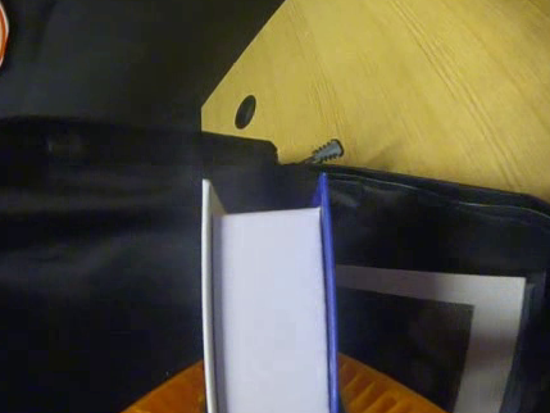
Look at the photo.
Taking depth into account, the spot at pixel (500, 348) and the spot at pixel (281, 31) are 534 millimetres apart.
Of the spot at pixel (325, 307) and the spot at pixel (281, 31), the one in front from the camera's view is the spot at pixel (325, 307).
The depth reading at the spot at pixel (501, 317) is 198 millimetres.
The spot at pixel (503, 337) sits 194 millimetres from the camera.
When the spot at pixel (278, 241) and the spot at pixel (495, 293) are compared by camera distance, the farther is the spot at pixel (495, 293).
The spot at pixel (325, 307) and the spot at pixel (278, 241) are 26 millimetres apart.
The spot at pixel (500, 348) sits 193 millimetres from the camera.
